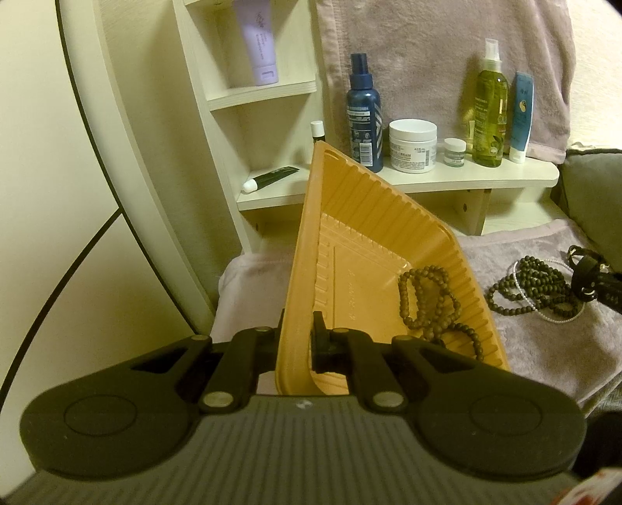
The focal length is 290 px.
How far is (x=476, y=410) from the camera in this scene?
4.8 cm

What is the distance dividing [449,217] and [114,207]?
0.52 meters

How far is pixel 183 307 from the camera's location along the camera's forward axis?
21.74 inches

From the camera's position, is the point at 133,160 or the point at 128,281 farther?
the point at 128,281

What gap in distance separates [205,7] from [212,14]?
2.6 cm

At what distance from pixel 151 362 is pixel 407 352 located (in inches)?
2.99

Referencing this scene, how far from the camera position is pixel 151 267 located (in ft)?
1.55

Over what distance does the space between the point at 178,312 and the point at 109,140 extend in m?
0.36

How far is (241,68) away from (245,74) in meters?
0.01

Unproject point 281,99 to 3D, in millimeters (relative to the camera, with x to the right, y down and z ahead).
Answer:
(-31, -194, 347)

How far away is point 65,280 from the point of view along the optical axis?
27.2cm

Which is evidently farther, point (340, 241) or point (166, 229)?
point (166, 229)

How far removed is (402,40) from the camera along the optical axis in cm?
27.4

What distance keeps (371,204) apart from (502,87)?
243mm

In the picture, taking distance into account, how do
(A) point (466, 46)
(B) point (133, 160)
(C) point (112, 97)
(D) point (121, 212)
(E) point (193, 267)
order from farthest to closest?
(E) point (193, 267) → (D) point (121, 212) → (B) point (133, 160) → (C) point (112, 97) → (A) point (466, 46)

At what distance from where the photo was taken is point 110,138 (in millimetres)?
326

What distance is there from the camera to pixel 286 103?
349 mm

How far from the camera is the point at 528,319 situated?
24.1cm

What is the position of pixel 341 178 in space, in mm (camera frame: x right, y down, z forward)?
(37, -69, 286)

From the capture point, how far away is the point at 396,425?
0.163 ft

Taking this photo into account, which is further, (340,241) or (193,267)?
(193,267)

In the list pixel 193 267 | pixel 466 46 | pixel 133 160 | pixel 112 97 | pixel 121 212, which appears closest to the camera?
pixel 466 46

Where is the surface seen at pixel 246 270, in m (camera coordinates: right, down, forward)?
(-0.077, 0.033, 0.379)
